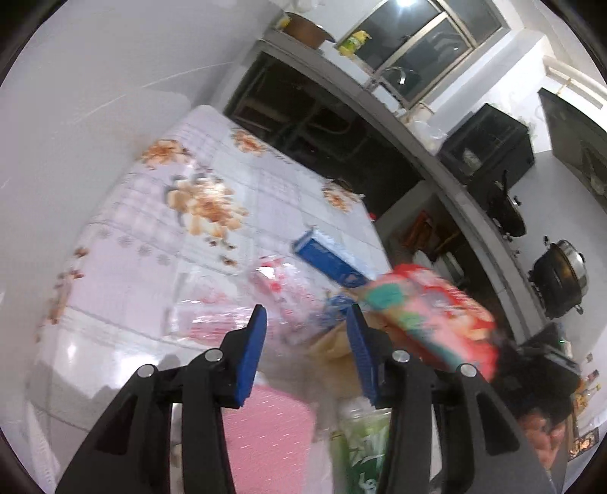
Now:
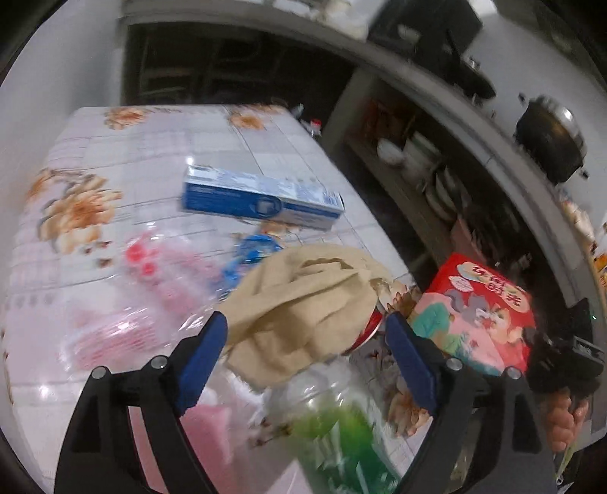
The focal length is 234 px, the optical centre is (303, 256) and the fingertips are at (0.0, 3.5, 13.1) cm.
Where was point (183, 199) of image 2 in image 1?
[298, 246]
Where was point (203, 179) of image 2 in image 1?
[323, 241]
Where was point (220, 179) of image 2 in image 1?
[333, 246]
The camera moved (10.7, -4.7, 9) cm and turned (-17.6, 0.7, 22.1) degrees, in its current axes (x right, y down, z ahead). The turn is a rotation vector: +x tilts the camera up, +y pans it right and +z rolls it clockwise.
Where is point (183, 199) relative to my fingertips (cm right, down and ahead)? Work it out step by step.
Same point in image 1: (298, 246)
Lens distortion: too large to triangulate
Estimated depth ≈ 24.5 cm
Right of the camera ≈ -14.1 cm
Down from the camera ≈ -6.7 cm
Offset = (right, down, depth) - fingertips = (-14.1, -6.7, 24.5) - (0.0, 3.5, 13.1) = (-14.1, -10.2, 11.4) cm
Between the fingers? no
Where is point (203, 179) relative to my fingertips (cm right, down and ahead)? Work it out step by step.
Same point in image 1: (323, 241)
Lens distortion: too large to triangulate
Estimated depth ≈ 23.5 cm
Right of the camera ≈ -11.2 cm
Down from the camera ≈ -8.6 cm
Offset = (right, down, depth) - fingertips = (-11.2, -8.6, 23.5) - (0.0, 3.5, 13.1) = (-11.2, -12.1, 10.4) cm
Between the fingers? no
